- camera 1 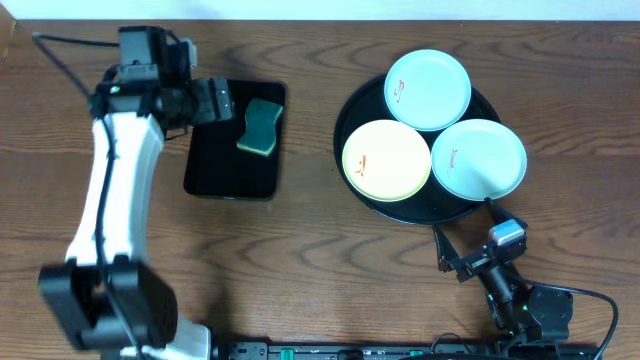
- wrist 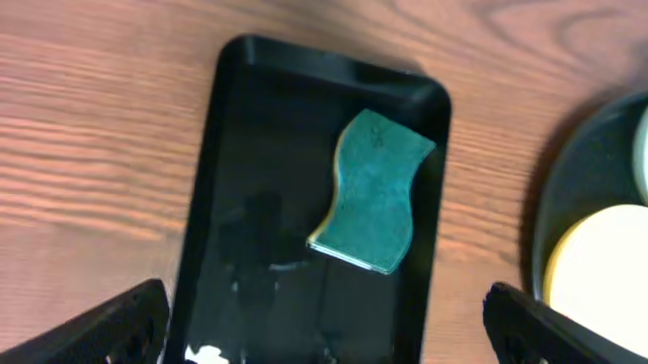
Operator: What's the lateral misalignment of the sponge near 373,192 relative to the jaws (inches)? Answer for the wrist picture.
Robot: right by 1.5 inches
